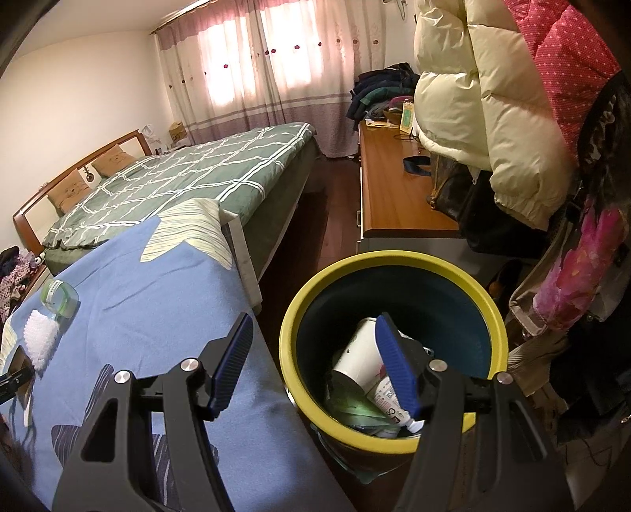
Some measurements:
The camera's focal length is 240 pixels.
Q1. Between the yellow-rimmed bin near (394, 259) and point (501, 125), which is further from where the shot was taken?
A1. The yellow-rimmed bin near (394, 259).

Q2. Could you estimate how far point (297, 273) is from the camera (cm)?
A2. 147 centimetres.

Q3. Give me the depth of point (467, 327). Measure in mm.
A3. 242 millimetres.

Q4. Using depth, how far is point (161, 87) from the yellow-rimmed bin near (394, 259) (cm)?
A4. 387 centimetres.

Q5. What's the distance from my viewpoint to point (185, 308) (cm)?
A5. 20 centimetres.

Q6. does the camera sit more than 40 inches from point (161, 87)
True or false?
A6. True.

